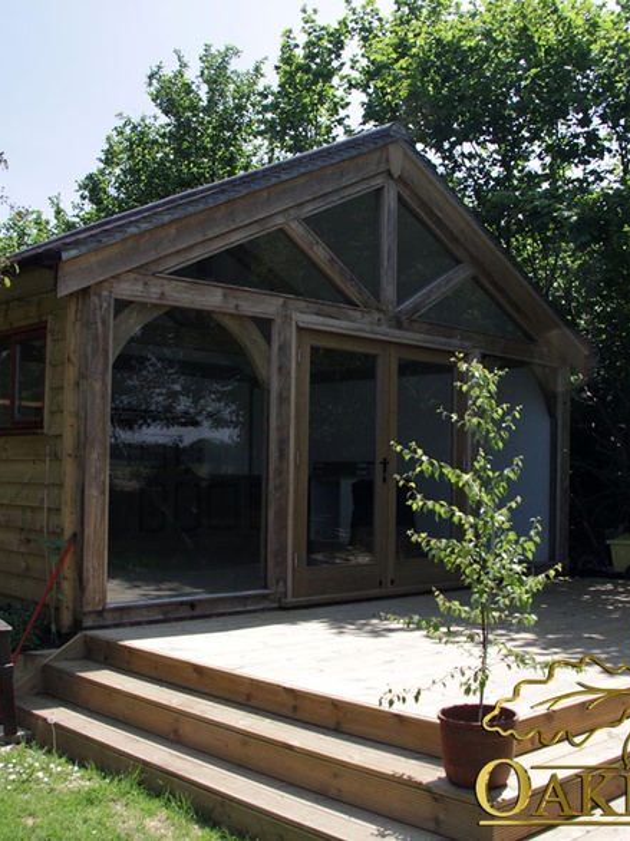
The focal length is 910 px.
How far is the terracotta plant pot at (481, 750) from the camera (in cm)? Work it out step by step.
Opposite edges: (471, 703), (471, 789)
Physical span ~ 31.5 cm
Apparent span = 789 - 703 = 86 px
Depth = focal length * physical span / apparent span = 910 * 31.5 / 86 = 333.3 cm
